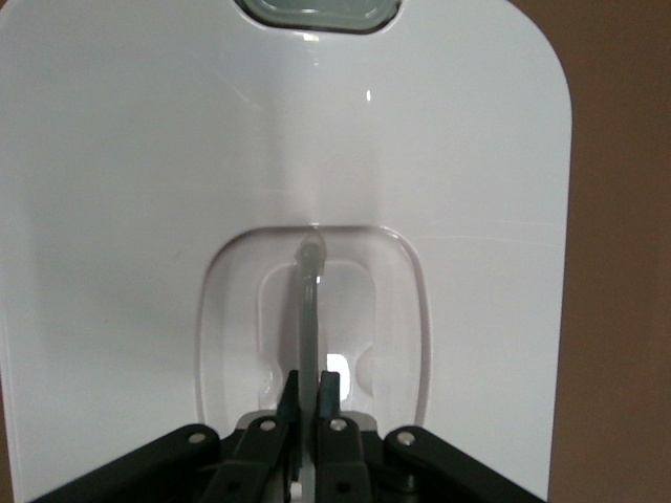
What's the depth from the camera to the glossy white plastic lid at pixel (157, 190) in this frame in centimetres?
15.5 centimetres
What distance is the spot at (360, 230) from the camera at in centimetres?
16.6 centimetres
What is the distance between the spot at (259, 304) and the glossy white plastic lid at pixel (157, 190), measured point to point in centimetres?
5.9 centimetres
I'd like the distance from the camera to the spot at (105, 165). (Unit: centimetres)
15.1 centimetres
